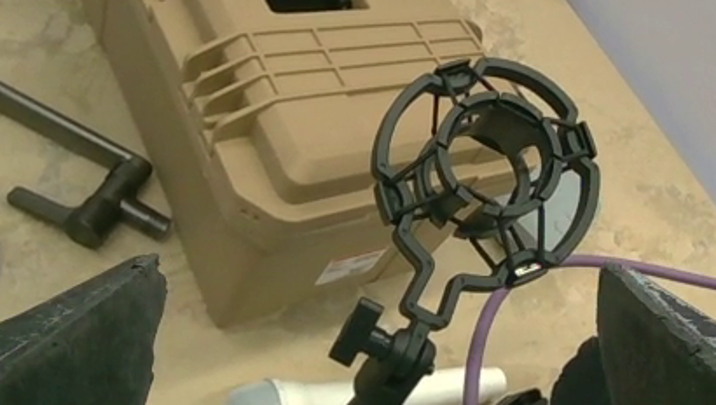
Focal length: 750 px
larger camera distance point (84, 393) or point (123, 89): point (123, 89)
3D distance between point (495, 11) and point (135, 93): 0.55 meters
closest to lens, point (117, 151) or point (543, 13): point (117, 151)
